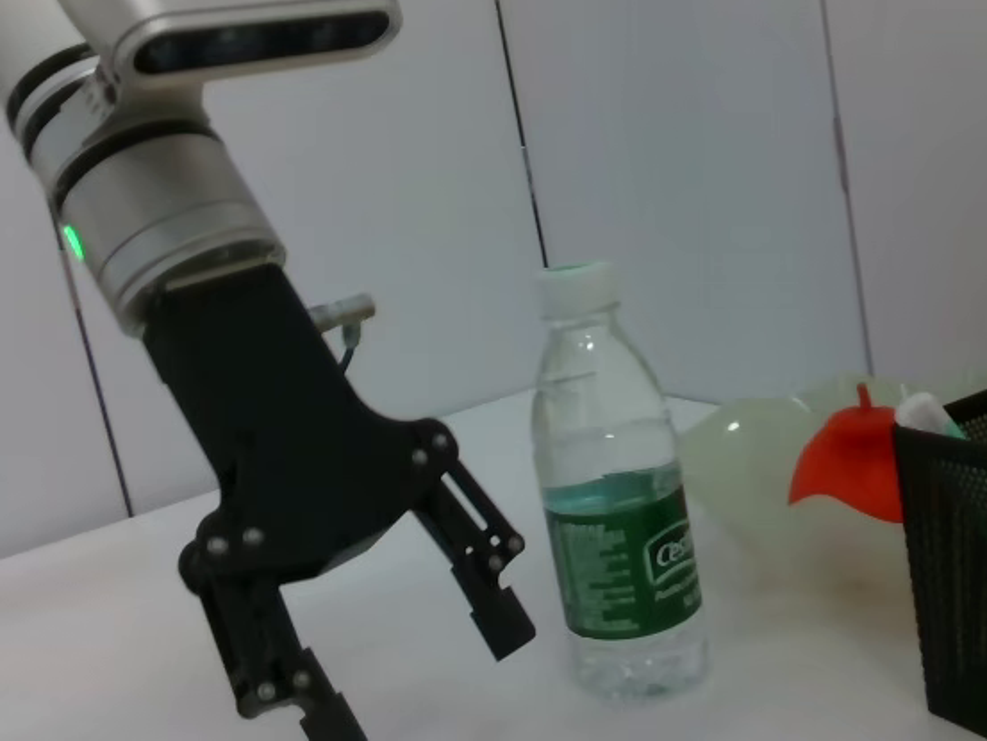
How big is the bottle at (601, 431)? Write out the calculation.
Actual span ≈ 17.7 cm
Edge pixels: (575, 266), (645, 696)
Span in the image = √((645 - 575)² + (696 - 266)²) = 436 px
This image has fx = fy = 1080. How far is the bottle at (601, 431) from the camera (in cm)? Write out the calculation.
Distance = focal length × actual span / span in the image = 1080 × 17.7 / 436 = 43.8 cm
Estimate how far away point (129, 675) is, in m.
0.558
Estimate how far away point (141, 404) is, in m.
0.855
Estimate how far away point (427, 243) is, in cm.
97.0
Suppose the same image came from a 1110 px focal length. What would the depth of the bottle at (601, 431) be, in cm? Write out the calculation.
Distance = focal length × actual span / span in the image = 1110 × 17.7 / 436 = 45.1 cm
